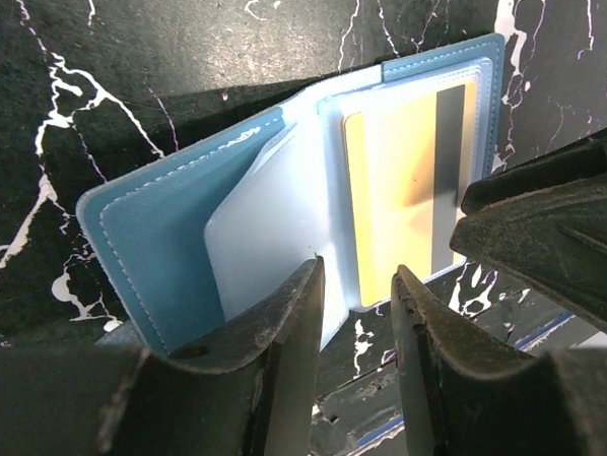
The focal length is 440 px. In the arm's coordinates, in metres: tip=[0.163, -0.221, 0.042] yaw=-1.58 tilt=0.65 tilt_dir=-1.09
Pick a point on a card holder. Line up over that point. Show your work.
Card holder: pixel (185, 288)
Where the gripper would land: (330, 244)
Gap right in the image ≈ -0.052 m
Gap up in the image ≈ 0.012 m (as if seen from straight overhead; perspective puts the point's pixel below the landing spot)
Image right, in the arm's axes = (cos(yaw), sin(yaw)) = (cos(-1.58), sin(-1.58)) = (-0.009, -1.000)
Image up, in the arm's axes = (-sin(yaw), cos(yaw)) = (1.000, -0.009)
Move = gap right · image right + gap up · image up = -0.052 · (-0.009, -1.000) + 0.012 · (1.000, -0.009) = (0.012, 0.052) m
New position = tip + move = (0.163, -0.221) + (0.012, 0.052) = (0.175, -0.169) m
Distance to move = √(0.012² + 0.052²) = 0.053 m
Lined up before moving (within 0.02 m)? 0.053 ≥ 0.02, so no
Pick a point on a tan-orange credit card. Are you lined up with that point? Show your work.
Tan-orange credit card: pixel (409, 138)
Where the gripper would land: (330, 244)
Gap right in the image ≈ 0.032 m
Gap up in the image ≈ 0.035 m
Image right, in the arm's axes = (cos(yaw), sin(yaw)) = (cos(-1.58), sin(-1.58)) = (-0.009, -1.000)
Image up, in the arm's axes = (-sin(yaw), cos(yaw)) = (1.000, -0.009)
Move = gap right · image right + gap up · image up = 0.032 · (-0.009, -1.000) + 0.035 · (1.000, -0.009) = (0.035, -0.032) m
New position = tip + move = (0.163, -0.221) + (0.035, -0.032) = (0.198, -0.253) m
Distance to move = √(0.035² + (-0.032)²) = 0.047 m
Lined up (within 0.02 m)? 0.047 ≥ 0.02, so no
